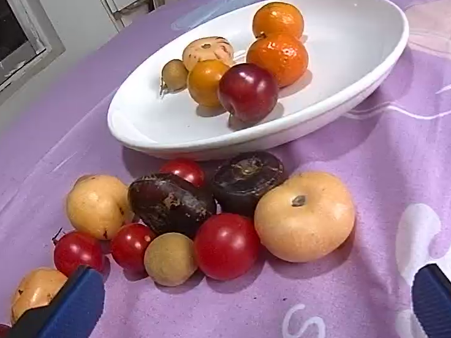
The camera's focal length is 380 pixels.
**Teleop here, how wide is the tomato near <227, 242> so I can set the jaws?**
3.0 centimetres

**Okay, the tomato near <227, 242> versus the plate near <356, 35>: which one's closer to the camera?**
The tomato

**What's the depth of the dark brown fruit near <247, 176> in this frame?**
20.1 centimetres

